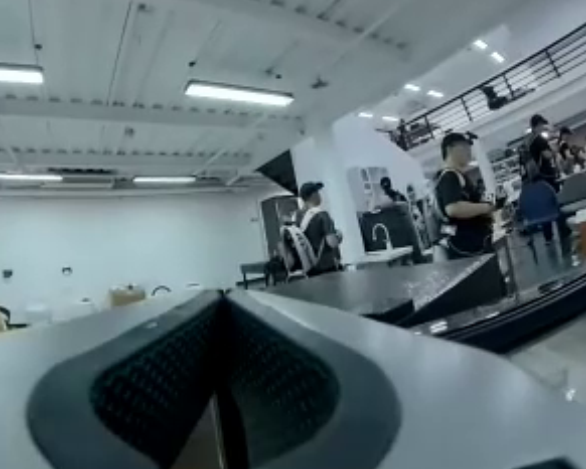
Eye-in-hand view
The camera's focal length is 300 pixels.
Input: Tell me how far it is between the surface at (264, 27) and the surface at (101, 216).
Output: roughly 423.4 cm
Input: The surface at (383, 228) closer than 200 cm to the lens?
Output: no
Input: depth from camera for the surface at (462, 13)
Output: roughly 248.4 cm
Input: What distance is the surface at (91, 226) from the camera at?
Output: roughly 458.8 cm
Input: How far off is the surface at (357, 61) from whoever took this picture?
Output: roughly 305.8 cm
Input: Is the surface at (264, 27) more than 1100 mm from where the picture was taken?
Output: yes
